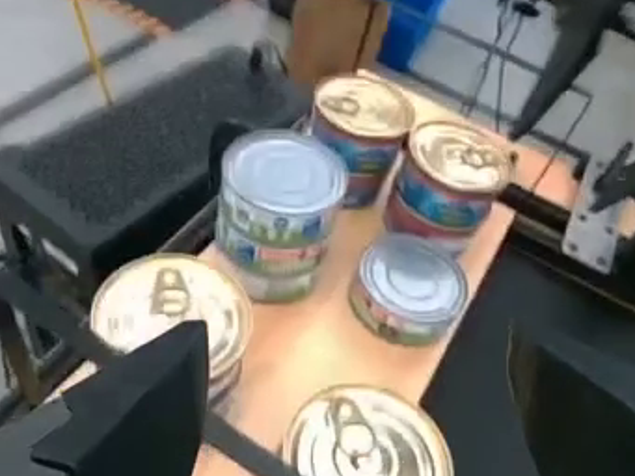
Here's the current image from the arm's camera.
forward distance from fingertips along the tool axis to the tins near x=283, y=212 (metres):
0.272
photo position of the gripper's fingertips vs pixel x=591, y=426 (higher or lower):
higher
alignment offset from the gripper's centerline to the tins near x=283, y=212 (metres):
0.023 left / 0.051 down
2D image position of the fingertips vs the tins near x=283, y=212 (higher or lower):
lower
